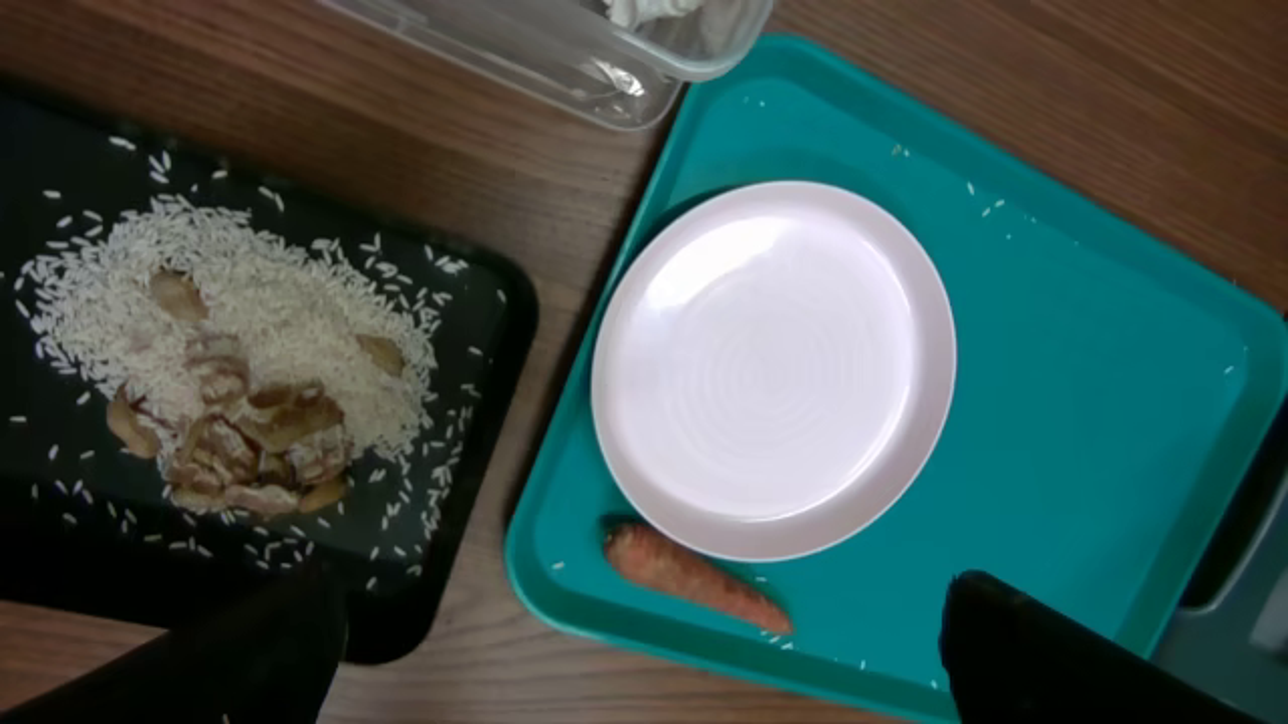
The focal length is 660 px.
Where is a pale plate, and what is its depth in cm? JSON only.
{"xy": [775, 371], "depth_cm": 33.1}
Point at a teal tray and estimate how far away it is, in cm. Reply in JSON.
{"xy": [1123, 371], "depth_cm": 38.1}
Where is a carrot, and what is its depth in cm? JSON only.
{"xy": [651, 560], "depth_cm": 31.2}
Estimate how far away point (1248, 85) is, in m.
0.364
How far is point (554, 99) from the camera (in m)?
0.285
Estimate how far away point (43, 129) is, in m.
0.247
